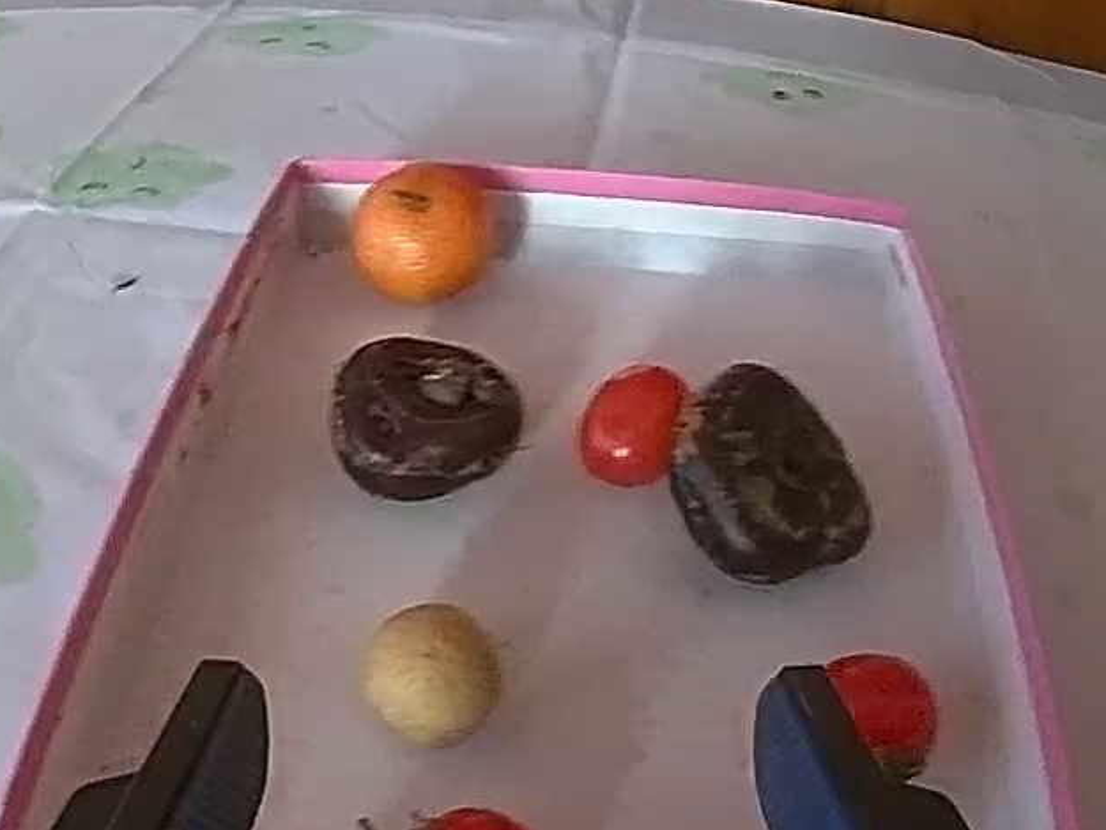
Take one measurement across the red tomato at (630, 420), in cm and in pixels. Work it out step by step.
Physical size: about 2.9 cm
Edge pixels: (612, 484), (647, 365)
Apparent size = sqrt((647 - 612)^2 + (484 - 365)^2) = 124 px
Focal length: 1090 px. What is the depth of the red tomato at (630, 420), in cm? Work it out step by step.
Distance = focal length * physical size / apparent size = 1090 * 2.9 / 124 = 25.5 cm
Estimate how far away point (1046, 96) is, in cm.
44.3
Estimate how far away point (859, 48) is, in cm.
46.1
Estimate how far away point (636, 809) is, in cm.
20.2
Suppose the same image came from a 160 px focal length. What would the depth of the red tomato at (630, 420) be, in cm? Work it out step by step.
Distance = focal length * physical size / apparent size = 160 * 2.9 / 124 = 3.7 cm
